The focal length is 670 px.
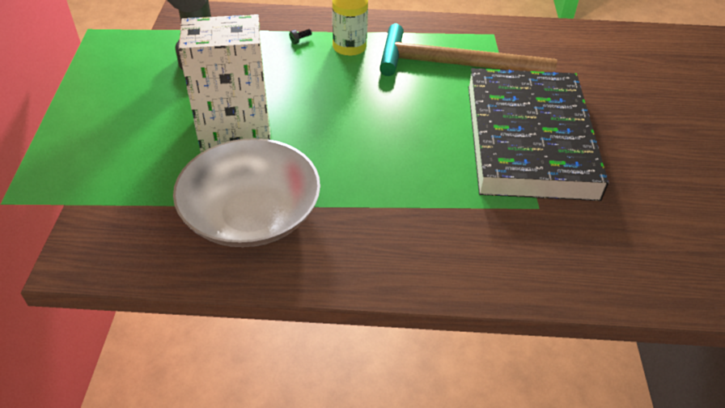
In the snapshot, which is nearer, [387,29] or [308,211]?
[308,211]

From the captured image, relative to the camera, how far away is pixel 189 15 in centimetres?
97.8

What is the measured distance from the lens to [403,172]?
2.957 ft

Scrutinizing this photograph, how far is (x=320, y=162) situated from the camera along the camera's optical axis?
2.988ft

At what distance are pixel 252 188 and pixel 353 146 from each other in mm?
158

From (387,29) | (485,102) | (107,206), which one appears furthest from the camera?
(387,29)

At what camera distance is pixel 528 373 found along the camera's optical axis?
1.453 metres

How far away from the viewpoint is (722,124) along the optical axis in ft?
3.234

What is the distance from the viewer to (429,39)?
1.123 m

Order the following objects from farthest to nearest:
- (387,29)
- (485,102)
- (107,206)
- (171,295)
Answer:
(387,29) → (485,102) → (107,206) → (171,295)

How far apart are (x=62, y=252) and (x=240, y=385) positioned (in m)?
0.712

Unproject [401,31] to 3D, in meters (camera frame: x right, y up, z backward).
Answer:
(0.065, 0.285, -1.100)

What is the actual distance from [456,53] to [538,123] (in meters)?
0.206

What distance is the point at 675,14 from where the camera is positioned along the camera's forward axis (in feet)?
8.156

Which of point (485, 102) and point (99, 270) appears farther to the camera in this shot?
point (485, 102)

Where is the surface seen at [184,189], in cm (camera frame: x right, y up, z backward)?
(-22.0, 1.9, -82.4)

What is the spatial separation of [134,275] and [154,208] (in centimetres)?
10.6

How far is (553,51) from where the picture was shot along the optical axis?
3.630 ft

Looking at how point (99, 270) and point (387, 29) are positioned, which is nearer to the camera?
point (99, 270)

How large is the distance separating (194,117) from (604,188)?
1.766 ft

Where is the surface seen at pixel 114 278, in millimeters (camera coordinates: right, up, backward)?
(-287, -86, -770)

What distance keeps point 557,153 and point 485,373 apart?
716mm

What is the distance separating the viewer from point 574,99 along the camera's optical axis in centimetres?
96.2
